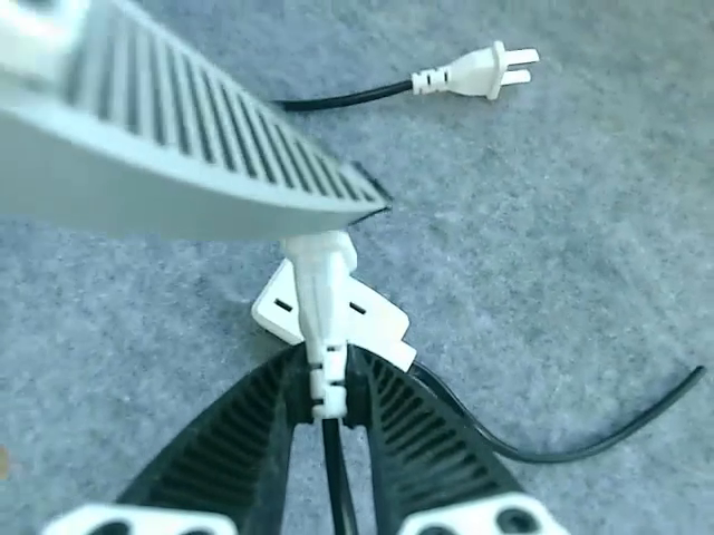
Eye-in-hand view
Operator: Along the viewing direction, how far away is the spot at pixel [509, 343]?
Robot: about 18.4 centimeters
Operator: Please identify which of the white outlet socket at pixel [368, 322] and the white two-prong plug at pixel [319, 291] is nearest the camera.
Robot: the white two-prong plug
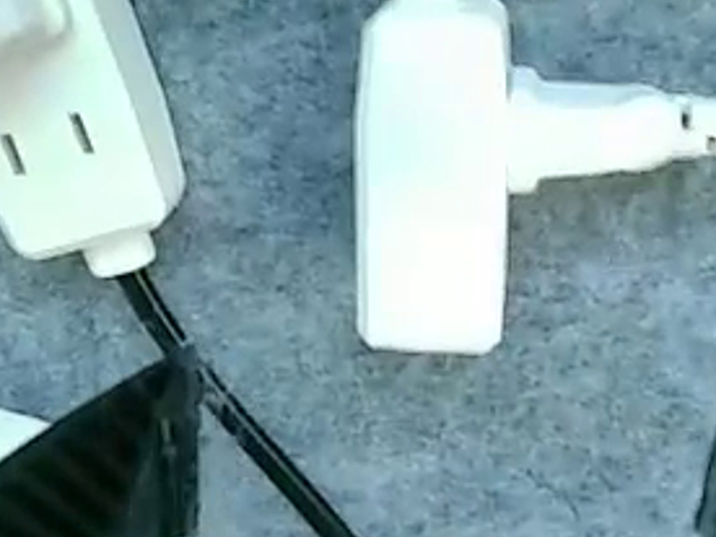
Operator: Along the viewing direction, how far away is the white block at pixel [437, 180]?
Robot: about 16.0 centimeters
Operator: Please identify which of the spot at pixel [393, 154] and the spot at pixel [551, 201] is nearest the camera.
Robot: the spot at pixel [393, 154]
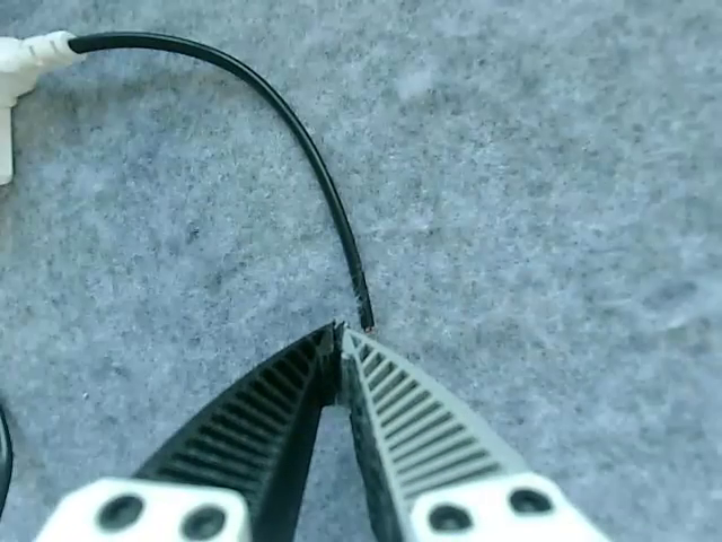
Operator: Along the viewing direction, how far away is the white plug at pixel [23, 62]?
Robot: about 16.0 centimeters
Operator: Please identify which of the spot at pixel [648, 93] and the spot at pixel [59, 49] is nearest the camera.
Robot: the spot at pixel [648, 93]
